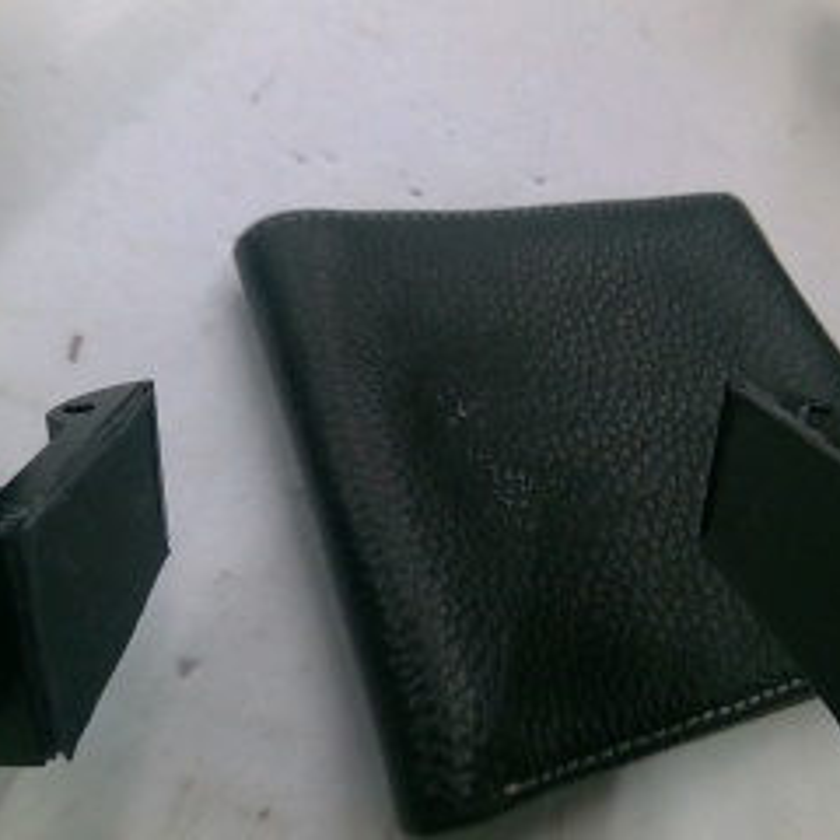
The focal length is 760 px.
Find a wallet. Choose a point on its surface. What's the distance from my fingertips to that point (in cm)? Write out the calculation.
Where the fingertips would meet: pixel (432, 470), depth ~ 11.4 cm
Wallet: pixel (509, 348), depth ~ 12.7 cm
Forward = object depth - fingertip depth = 12.7 - 11.4 = 1.3 cm
Right of the fingertips ~ 1.4 cm
Down from the fingertips ~ -1.9 cm
Straight-line distance = sqrt(forward**2 + right**2 + down**2) = sqrt(1.3**2 + 1.4**2 + (-1.9)**2) = 2.7 cm
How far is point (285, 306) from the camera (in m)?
0.122
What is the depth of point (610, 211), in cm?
15.1
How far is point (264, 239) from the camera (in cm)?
12.8
